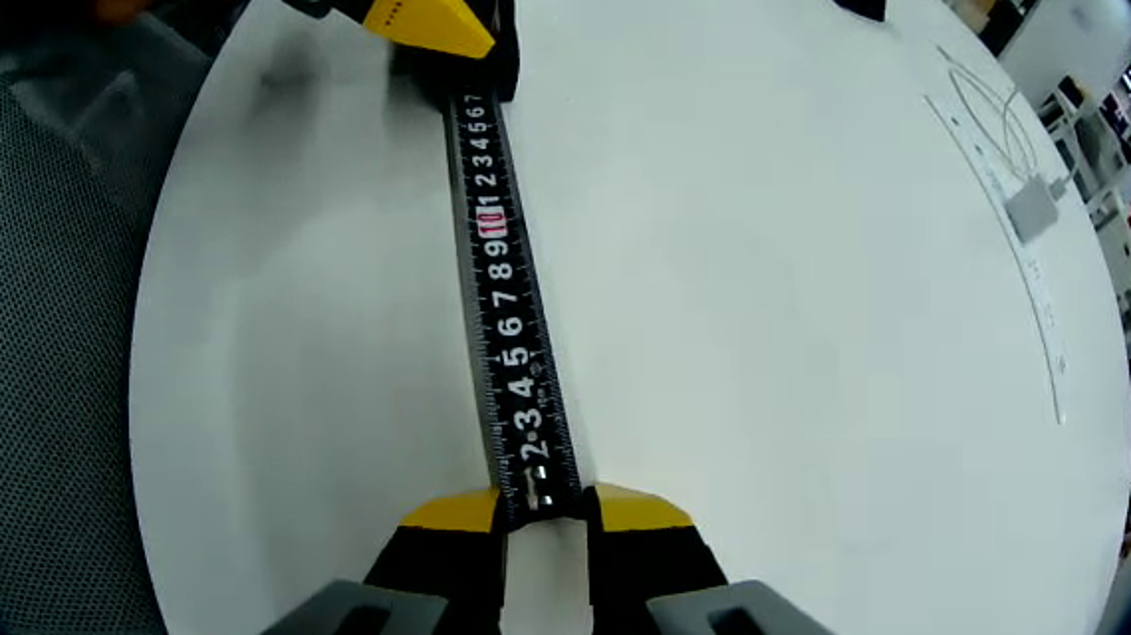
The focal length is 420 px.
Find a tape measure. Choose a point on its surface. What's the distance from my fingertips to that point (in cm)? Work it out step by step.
Where the fingertips would meet: at (547, 482), depth ~ 12.5 cm
Tape measure: at (514, 370), depth ~ 12.6 cm
Ahead = object depth - fingertip depth = 12.6 - 12.5 = 0.1 cm
Right of the fingertips ~ -1.0 cm
Down from the fingertips ~ -3.8 cm
Distance = sqrt(ahead**2 + right**2 + down**2) = sqrt(0.1**2 + (-1.0)**2 + (-3.8)**2) = 3.9 cm
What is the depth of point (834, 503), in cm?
11.9
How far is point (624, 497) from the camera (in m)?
0.096
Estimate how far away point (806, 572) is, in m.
0.109
